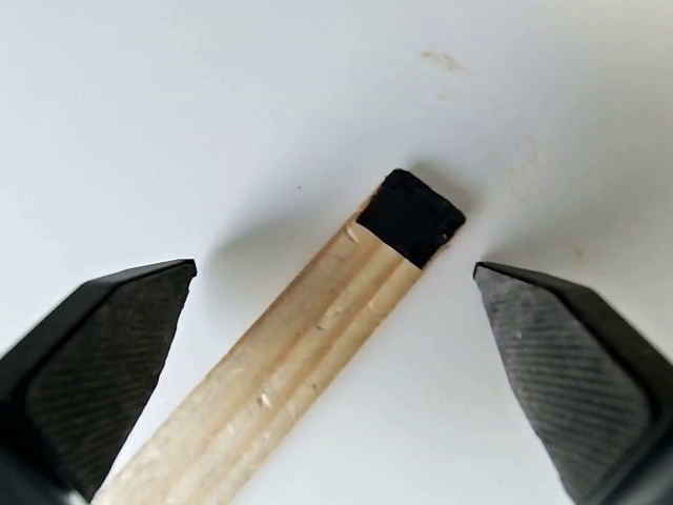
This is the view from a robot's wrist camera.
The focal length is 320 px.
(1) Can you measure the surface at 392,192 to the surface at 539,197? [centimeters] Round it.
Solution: Straight line: 5 centimetres.
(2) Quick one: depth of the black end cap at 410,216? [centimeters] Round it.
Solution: It's 10 centimetres away.
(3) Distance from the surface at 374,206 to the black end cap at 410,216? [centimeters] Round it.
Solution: About 1 centimetre.
